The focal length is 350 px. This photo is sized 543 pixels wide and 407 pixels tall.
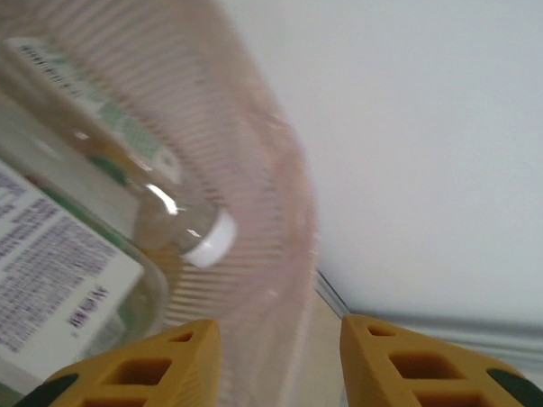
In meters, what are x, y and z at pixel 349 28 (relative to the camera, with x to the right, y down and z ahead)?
(0.098, -0.219, 0.435)

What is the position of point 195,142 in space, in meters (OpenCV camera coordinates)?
(-0.046, -0.037, 0.214)

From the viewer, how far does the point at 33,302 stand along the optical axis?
0.393 feet

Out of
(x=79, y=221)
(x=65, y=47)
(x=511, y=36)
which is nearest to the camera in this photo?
(x=79, y=221)

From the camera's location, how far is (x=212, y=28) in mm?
163

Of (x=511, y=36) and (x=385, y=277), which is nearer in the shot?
(x=511, y=36)

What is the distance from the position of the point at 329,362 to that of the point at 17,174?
2.783 feet

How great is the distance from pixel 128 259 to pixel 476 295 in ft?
2.85

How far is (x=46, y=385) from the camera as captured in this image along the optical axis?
6.1 centimetres

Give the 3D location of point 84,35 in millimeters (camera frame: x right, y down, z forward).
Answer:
(-92, -83, 172)

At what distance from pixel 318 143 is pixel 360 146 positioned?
71 mm

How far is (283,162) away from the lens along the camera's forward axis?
8.10 inches

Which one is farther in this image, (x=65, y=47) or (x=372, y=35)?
(x=372, y=35)

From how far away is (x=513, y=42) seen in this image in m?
0.39

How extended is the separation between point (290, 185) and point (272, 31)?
0.34 m

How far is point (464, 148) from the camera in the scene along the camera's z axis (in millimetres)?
512

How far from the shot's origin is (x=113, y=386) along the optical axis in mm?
60

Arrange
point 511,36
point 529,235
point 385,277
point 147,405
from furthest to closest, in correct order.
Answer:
point 385,277 > point 529,235 > point 511,36 > point 147,405

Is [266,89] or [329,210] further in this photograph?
[329,210]

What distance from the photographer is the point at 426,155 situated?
1.785 ft

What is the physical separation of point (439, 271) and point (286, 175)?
2.281ft

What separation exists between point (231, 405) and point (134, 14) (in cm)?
19.2

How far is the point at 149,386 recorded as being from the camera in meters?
0.06
